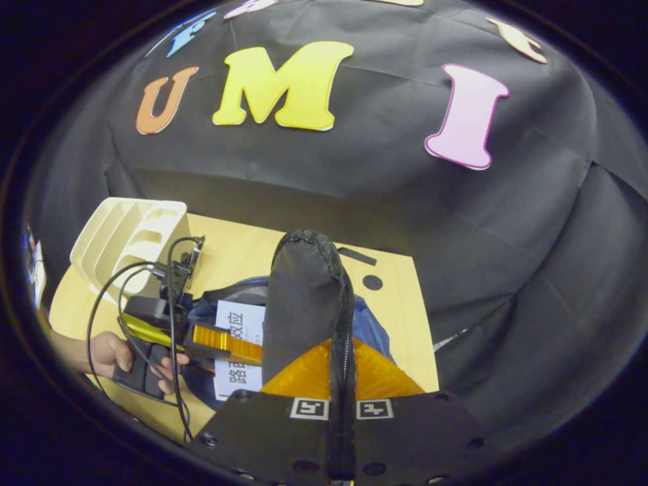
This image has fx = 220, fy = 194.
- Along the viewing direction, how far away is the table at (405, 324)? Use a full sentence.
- The estimated depth of the table at (405, 324) from the camera is 0.47 m.
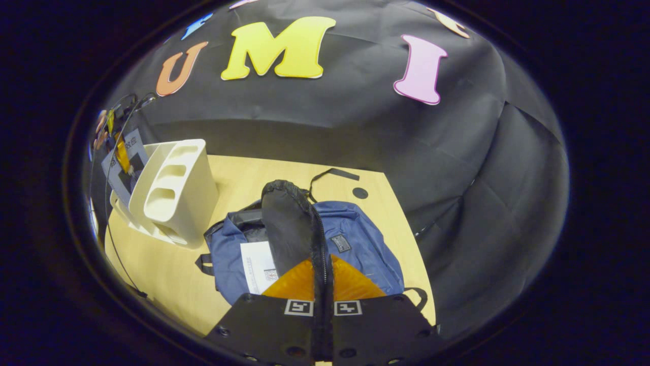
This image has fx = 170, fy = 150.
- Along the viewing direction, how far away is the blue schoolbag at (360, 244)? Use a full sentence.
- The estimated depth of the blue schoolbag at (360, 244) from the camera is 0.36 m.
